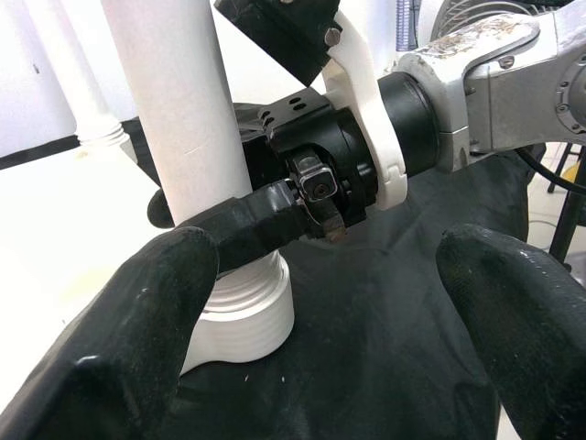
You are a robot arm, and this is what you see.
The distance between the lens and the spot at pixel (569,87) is 0.14 metres.
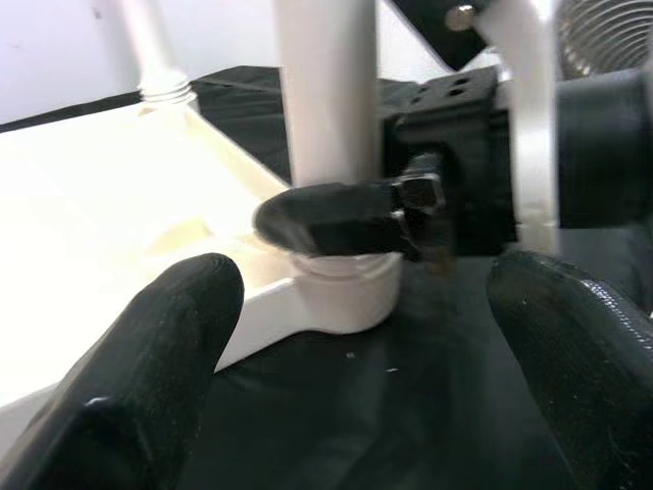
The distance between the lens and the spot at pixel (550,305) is 0.08 metres.
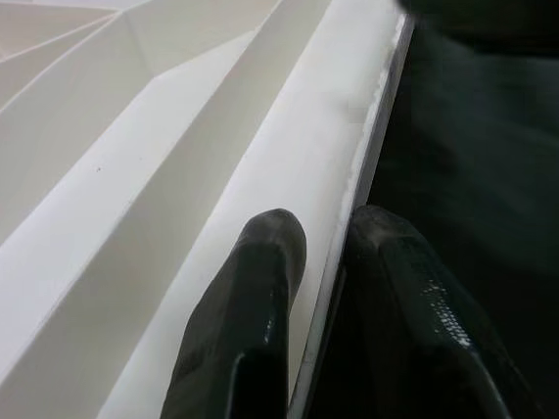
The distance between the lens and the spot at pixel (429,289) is 0.06 metres.
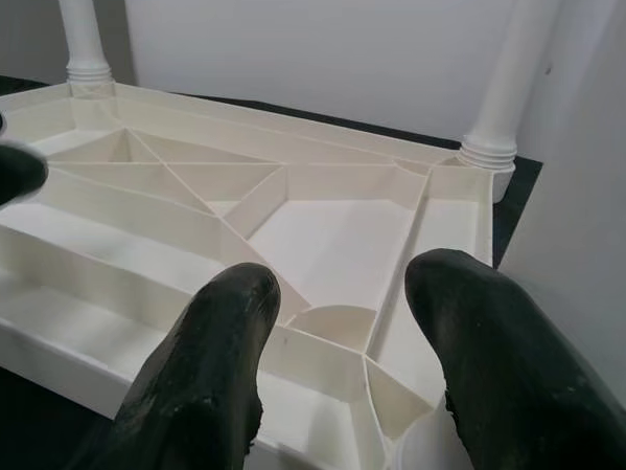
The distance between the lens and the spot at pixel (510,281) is 0.08 metres.
